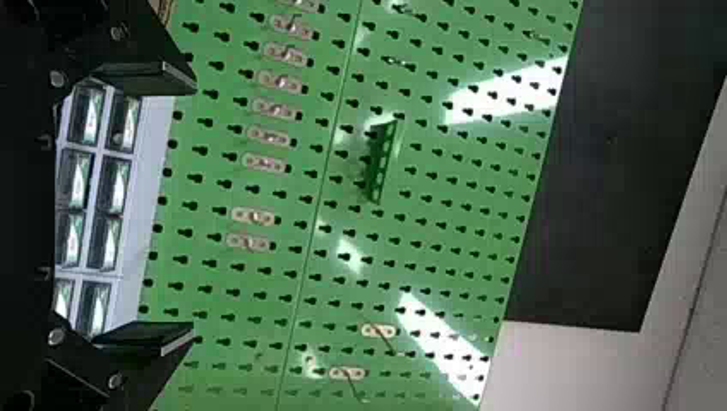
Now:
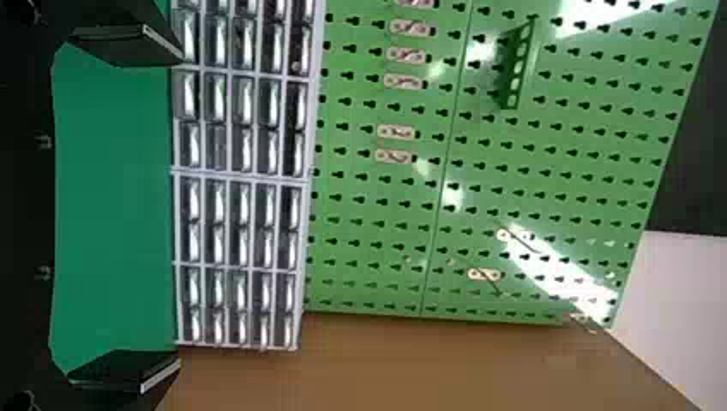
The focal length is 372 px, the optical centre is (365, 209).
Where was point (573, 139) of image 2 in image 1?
[437, 235]
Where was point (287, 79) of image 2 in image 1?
[103, 153]
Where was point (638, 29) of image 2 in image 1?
[492, 139]
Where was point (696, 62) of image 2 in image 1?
[537, 174]
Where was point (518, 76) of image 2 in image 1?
[382, 171]
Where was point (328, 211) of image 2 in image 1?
[165, 301]
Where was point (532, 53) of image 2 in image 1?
[396, 151]
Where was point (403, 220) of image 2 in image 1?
[258, 313]
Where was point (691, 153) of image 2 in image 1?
[539, 251]
